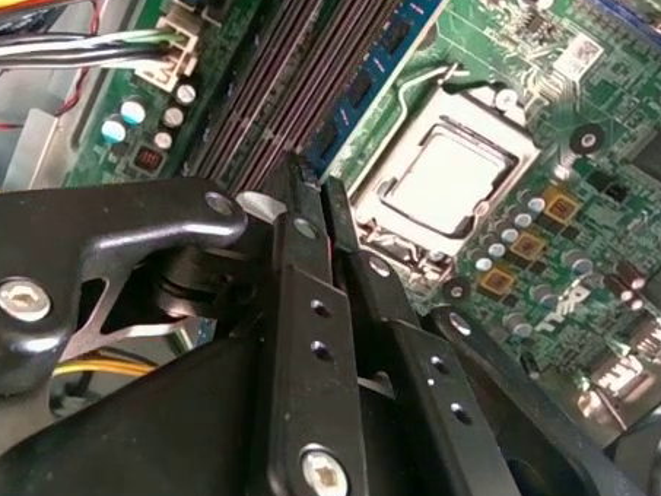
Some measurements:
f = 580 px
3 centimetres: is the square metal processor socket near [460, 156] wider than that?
Yes
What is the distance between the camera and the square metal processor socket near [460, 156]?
0.200 metres
